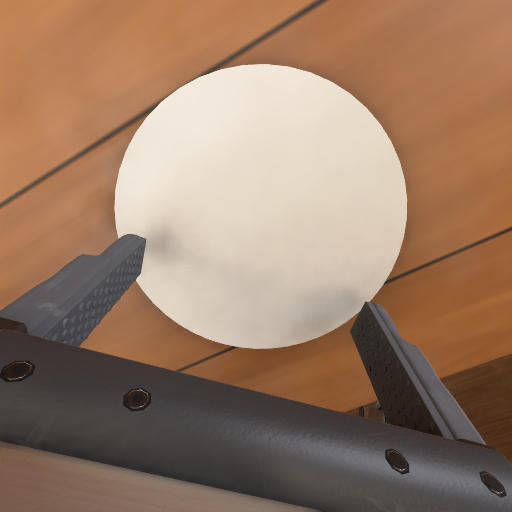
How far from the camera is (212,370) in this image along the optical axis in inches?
8.01

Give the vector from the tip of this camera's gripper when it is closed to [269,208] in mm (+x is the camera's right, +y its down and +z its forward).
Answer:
(8, -40, 1)

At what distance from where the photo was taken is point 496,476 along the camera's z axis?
62mm

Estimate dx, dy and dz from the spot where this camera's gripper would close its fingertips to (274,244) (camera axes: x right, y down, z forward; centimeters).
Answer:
(1.1, -2.2, 0.9)

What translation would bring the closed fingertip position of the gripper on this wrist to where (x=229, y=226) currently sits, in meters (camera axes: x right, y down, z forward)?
(-0.013, -0.031, 0.005)

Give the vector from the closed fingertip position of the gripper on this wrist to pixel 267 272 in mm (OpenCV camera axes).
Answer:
(7, -7, 15)

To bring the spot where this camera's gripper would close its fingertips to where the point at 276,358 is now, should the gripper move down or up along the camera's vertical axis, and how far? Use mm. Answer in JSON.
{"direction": "down", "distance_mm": 52}

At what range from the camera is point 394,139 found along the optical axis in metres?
0.15

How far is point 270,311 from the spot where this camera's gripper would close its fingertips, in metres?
0.03

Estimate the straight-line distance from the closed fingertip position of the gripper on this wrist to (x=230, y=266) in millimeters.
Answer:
21

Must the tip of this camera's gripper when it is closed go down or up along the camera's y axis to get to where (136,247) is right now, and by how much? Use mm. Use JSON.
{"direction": "up", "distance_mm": 19}

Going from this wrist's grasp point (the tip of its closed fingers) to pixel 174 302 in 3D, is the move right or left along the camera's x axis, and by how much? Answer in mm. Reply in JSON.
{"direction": "left", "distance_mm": 46}

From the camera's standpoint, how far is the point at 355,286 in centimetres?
16.9

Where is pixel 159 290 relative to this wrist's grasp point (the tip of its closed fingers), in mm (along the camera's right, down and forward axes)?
(-54, 4, 20)

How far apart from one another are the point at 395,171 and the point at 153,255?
13.0 centimetres

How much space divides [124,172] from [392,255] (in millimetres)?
143

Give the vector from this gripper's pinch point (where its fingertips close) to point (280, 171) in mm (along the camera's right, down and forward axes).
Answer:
(13, -56, -6)

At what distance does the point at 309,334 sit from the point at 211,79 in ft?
0.47

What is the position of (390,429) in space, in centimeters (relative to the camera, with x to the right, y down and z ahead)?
(2.9, 3.7, 6.5)

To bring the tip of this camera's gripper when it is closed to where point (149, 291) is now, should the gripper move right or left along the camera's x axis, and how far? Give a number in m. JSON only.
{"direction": "left", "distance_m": 0.060}
